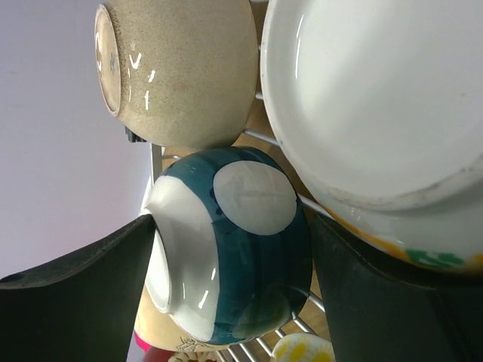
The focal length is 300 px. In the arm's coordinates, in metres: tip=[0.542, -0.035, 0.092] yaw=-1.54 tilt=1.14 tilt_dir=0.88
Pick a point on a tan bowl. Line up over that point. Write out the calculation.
Tan bowl: pixel (189, 75)
Going straight down, the gripper lands at: (231, 221)
Error right in the image: about -0.020 m
Error up in the image: about 0.071 m
Image right, in the arm's axes = (cos(yaw), sin(yaw)) = (cos(-1.54), sin(-1.54)) = (0.031, -1.000)
Image up, in the arm's axes = (-sin(yaw), cos(yaw)) = (1.000, 0.031)
Move = error right * image right + error up * image up = -0.020 * (0.031, -1.000) + 0.071 * (1.000, 0.031) = (0.070, 0.022) m
Target = tip + move = (0.542, -0.035) + (0.070, 0.022) = (0.612, -0.013) m
Length of the move = sqrt(0.070^2 + 0.022^2) = 0.073 m
Lined up already (within 0.02 m)? 0.073 >= 0.02, so no
